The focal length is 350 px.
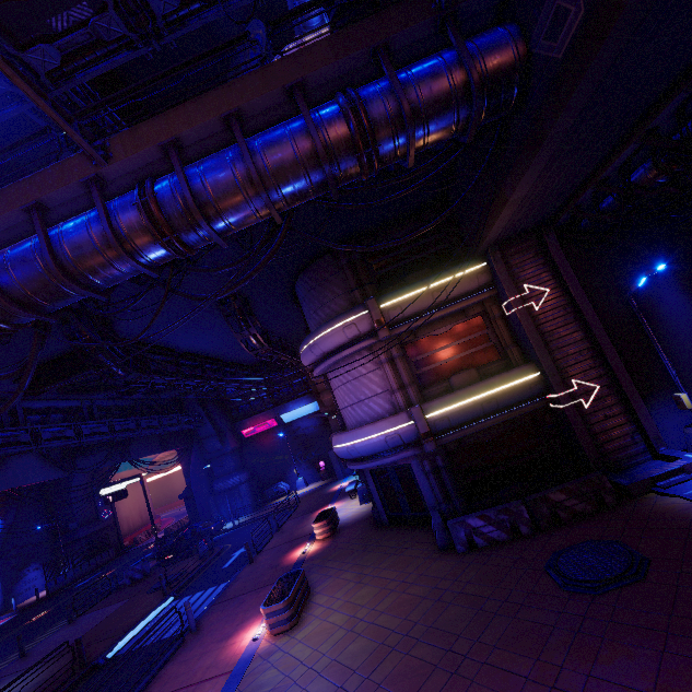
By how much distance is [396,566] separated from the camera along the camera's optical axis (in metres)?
12.0

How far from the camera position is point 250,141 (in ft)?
25.6

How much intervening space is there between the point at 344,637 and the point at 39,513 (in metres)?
45.2

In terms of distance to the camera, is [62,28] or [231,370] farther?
[231,370]

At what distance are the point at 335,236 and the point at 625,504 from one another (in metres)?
13.8

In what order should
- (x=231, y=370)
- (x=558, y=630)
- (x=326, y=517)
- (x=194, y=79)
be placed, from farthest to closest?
1. (x=194, y=79)
2. (x=231, y=370)
3. (x=326, y=517)
4. (x=558, y=630)

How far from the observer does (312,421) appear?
37.8m

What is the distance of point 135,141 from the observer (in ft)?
25.4

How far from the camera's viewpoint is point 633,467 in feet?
39.4

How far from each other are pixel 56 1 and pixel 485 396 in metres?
18.1

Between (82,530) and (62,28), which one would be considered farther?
(82,530)

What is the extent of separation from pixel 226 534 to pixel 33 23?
31.6 metres

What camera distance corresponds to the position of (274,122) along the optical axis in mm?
8350

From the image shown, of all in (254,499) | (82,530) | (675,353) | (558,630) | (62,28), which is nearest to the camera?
(558,630)

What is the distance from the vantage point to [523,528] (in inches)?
425

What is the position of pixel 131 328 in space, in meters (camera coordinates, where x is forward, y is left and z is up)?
(16.41, 10.06, 0.83)

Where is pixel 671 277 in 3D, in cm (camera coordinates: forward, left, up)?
(1295, -1205, 256)

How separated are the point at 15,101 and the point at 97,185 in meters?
11.8

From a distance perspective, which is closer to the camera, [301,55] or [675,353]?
[301,55]

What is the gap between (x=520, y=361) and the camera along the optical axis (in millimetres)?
13776

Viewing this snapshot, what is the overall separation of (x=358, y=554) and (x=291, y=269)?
12782mm

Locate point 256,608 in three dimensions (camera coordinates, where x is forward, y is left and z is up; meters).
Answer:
(12.97, 3.34, -9.73)

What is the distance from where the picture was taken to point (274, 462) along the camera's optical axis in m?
37.7
